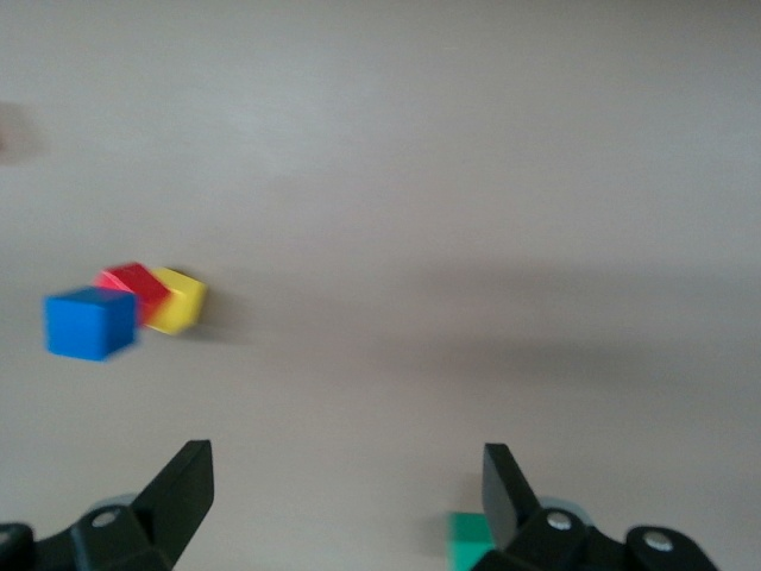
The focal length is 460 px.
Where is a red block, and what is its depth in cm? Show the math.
Position in the image: (133, 278)
Endpoints: (110, 267), (157, 309)
Size in pixels = sqrt((157 - 110)**2 + (309 - 267)**2) = 63 px
Real size ~ 5.5 cm
Distance from the camera = focal length * real size / size in pixels = 460 * 5.5 / 63 = 40.2 cm
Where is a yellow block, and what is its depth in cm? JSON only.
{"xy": [178, 312], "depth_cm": 47.1}
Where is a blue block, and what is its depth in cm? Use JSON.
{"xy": [90, 321], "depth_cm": 36.2}
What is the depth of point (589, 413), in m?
0.499
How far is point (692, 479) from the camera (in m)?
0.504
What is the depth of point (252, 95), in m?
0.459
